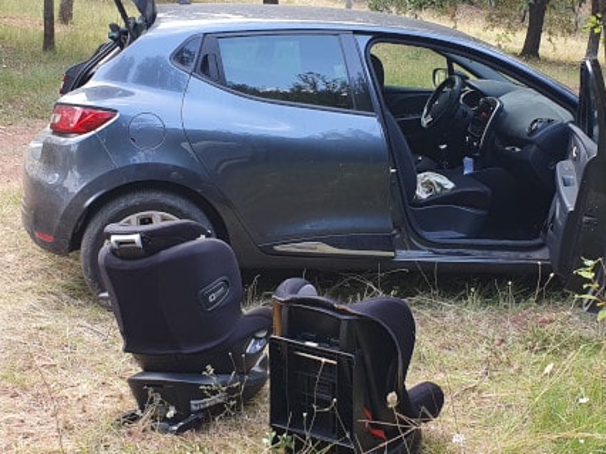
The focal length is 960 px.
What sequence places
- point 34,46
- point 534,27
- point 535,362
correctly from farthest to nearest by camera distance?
point 534,27 > point 34,46 > point 535,362

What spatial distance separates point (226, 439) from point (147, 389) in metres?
0.39

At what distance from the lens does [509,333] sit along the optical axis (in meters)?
5.11

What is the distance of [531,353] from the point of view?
485 cm

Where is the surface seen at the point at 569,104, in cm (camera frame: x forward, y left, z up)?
(543, -155, 71)

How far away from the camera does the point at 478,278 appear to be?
601 centimetres

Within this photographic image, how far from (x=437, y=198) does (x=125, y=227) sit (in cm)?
229

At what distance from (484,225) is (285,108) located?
1.37 meters

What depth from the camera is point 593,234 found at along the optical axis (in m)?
4.92

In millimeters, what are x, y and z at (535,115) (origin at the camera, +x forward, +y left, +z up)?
(5706, -1414, 673)

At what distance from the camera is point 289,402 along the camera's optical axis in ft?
12.3

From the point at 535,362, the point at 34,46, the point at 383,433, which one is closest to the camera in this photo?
the point at 383,433

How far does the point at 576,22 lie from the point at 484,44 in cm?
3014

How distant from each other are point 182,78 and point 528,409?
2560 millimetres

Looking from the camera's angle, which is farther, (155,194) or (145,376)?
(155,194)

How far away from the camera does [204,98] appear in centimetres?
523

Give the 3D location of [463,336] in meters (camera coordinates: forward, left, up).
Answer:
(5.10, -0.86, -0.59)

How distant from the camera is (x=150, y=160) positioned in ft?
16.8

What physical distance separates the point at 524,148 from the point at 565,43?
32.0 meters

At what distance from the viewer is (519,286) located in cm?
584

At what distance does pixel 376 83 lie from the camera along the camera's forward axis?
17.8ft

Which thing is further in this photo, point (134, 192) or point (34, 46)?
point (34, 46)

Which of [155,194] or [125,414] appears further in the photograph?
[155,194]
